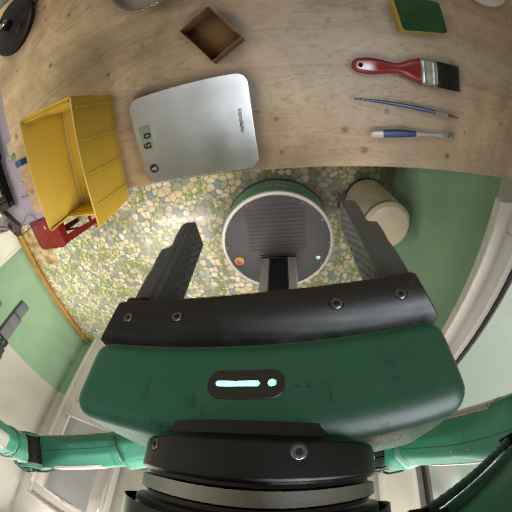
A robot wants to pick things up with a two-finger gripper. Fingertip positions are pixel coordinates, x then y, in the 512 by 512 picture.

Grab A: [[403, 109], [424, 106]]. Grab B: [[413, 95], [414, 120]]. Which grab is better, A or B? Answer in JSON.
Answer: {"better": "B", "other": "too_narrow"}

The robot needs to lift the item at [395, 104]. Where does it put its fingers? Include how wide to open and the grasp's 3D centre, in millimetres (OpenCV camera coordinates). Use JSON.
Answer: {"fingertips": [[412, 115], [413, 98]], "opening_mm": 32, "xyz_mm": [281, -267, 334]}

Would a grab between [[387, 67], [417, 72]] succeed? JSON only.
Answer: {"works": false, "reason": "too_narrow"}

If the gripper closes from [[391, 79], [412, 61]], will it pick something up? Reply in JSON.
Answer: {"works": false, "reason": "finger_hits_object"}

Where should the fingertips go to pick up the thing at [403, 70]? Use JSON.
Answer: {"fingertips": [[406, 86], [420, 52]]}

